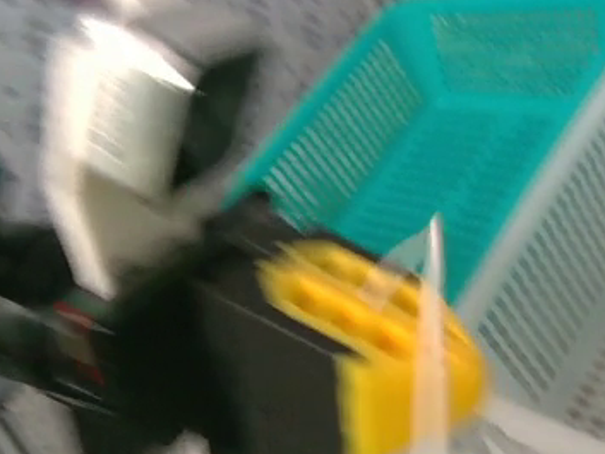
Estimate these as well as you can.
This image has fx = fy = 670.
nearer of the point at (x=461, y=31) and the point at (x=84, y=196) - The point at (x=84, y=196)
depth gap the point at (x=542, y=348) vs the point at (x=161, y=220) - 0.221 metres
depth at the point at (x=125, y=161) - 0.162 metres
